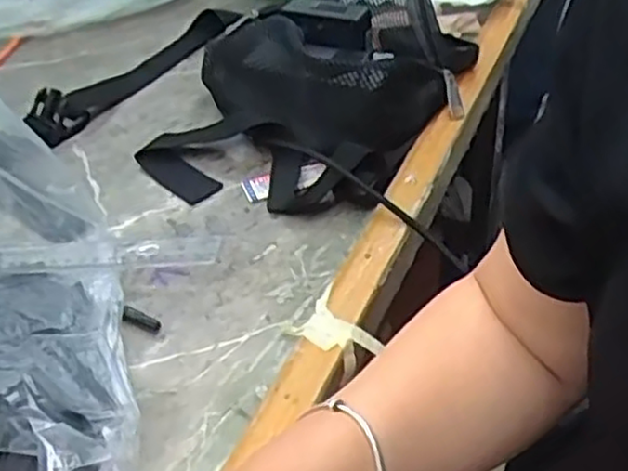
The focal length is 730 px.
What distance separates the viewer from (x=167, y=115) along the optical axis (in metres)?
0.679

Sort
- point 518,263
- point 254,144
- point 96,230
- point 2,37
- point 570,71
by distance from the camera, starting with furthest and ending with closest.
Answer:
point 2,37
point 254,144
point 96,230
point 518,263
point 570,71

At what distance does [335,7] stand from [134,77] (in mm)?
213

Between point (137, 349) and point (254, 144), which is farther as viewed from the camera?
point (254, 144)

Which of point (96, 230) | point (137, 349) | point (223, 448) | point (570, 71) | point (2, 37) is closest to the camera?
point (570, 71)

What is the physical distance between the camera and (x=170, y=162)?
24.25 inches

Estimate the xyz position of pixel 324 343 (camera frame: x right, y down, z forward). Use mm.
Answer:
(7, 64, 434)

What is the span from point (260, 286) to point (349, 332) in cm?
9.3

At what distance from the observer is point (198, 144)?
62.3cm

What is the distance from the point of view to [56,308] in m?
0.480

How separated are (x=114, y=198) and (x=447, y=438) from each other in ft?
1.148

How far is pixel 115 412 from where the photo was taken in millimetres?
412

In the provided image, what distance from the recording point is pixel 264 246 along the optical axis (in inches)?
20.98

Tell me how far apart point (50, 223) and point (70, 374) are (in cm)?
15.6

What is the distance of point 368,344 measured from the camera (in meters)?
0.443

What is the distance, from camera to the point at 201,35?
0.769 metres

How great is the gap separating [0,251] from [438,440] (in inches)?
13.71

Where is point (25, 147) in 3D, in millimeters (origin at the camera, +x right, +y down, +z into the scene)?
(-199, -61, 525)

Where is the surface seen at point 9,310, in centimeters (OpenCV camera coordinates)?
(-19.4, 4.8, 48.4)

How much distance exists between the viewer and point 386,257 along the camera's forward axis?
1.590 feet

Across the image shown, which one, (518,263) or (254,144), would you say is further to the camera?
(254,144)

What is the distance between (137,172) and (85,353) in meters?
0.208
